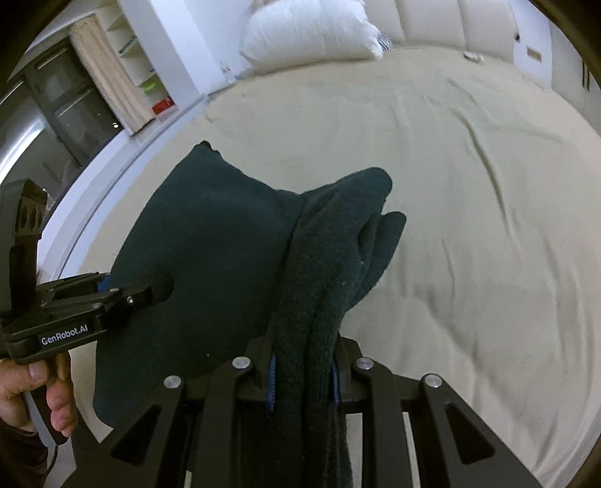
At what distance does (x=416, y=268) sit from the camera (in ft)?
0.59

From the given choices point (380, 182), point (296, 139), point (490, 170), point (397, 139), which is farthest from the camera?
point (296, 139)

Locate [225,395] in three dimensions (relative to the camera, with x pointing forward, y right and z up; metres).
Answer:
(0.061, -0.024, -0.042)

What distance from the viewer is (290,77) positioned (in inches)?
25.92

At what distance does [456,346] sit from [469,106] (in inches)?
19.34

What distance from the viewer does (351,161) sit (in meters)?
0.28

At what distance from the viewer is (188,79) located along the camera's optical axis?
121.6 centimetres

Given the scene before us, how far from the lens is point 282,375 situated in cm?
8.5

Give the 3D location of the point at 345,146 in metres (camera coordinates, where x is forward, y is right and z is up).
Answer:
(0.305, 0.065, 0.166)

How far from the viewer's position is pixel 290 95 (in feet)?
1.68

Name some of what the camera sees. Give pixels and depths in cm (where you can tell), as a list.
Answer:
- bed sheet [450, 187]: 21.6 cm
- white pillow [308, 33]

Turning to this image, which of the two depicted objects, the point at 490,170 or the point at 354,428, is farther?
the point at 490,170

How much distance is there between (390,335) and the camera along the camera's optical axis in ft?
0.52

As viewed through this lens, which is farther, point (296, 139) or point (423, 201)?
point (296, 139)

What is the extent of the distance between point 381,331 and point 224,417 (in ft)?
0.45

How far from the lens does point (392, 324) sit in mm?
162

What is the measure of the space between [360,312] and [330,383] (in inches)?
4.03

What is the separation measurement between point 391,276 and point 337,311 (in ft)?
0.35
